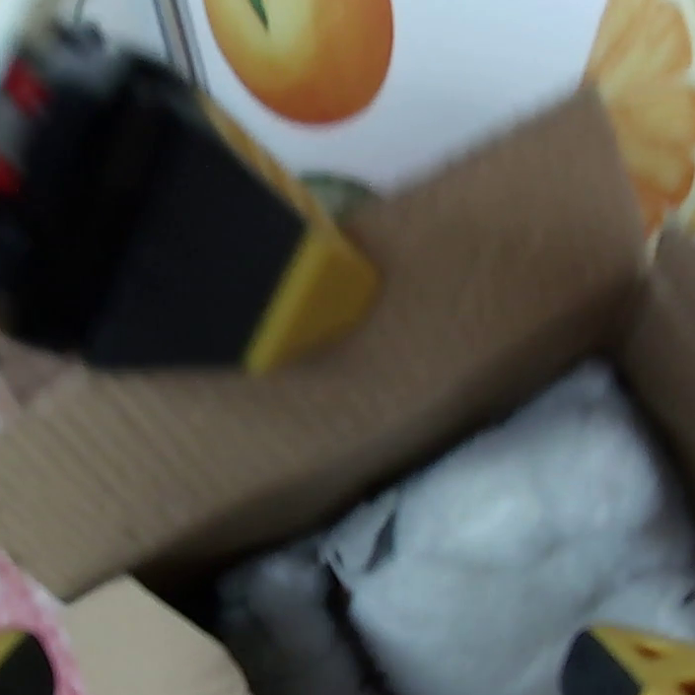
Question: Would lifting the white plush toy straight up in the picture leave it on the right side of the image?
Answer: yes

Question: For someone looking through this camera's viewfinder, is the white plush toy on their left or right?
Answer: right

